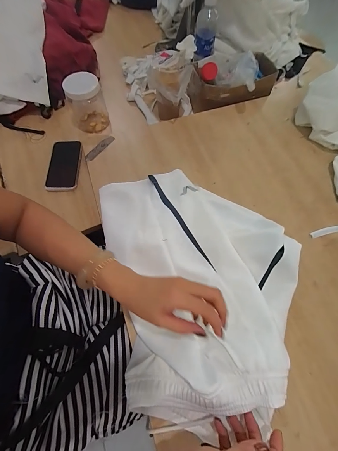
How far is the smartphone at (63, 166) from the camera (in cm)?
59.2
